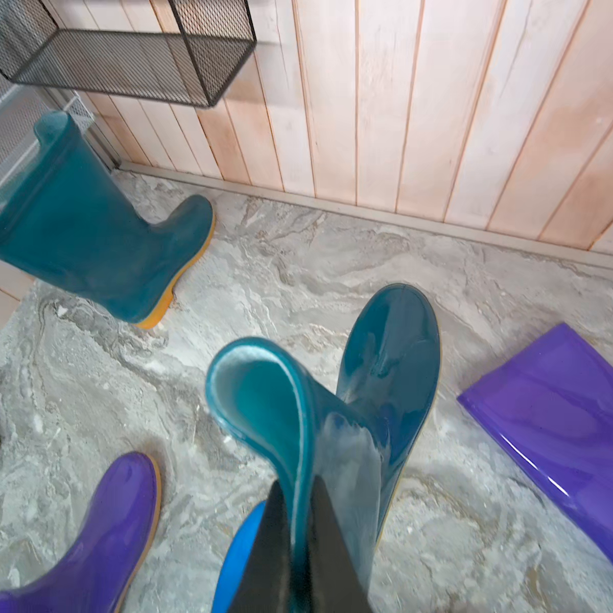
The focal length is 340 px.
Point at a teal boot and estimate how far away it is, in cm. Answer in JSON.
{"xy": [59, 224], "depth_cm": 36.0}
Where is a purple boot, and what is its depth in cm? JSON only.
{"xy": [86, 584], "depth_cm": 35.3}
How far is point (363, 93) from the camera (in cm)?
43.3
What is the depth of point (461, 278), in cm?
49.1
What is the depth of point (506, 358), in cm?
43.6
